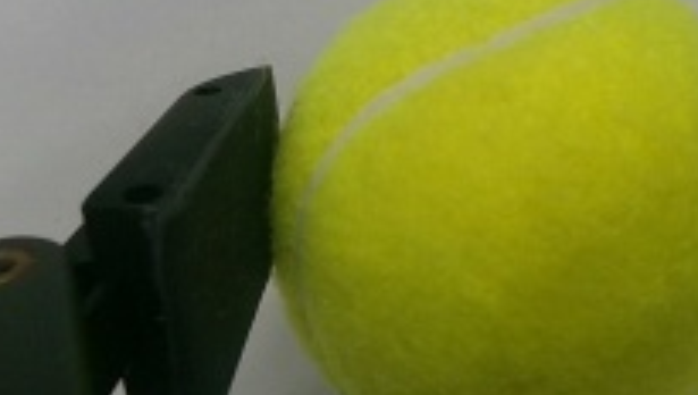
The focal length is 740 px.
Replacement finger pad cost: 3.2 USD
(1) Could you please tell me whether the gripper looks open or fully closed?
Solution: The visible finger is resting against an object, but only one finger is in view, so I can't tell for certain how open the gripper is.
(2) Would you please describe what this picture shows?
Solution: The picture shows a close-up of a dark gripper finger beside a bright yellow-green tennis ball with a pale curved seam, against a plain grey background.
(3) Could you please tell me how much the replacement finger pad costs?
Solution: The replacement finger pad costs 3.2 USD.
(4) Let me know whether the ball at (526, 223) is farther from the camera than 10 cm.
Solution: no
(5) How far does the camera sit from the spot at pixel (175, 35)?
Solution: 15.3 cm
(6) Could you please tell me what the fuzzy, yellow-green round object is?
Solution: It is a tennis ball.
